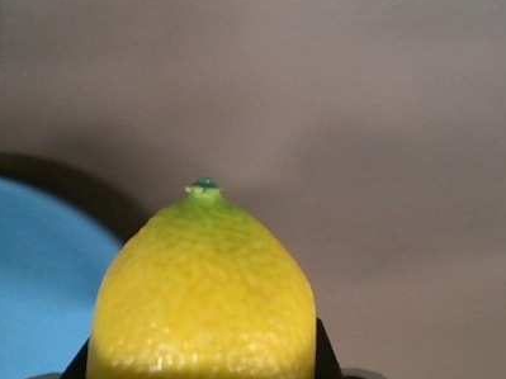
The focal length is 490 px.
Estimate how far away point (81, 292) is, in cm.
24.3
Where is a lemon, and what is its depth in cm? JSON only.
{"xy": [202, 350], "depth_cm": 10.1}
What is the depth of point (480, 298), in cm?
26.7
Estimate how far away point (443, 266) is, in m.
0.259
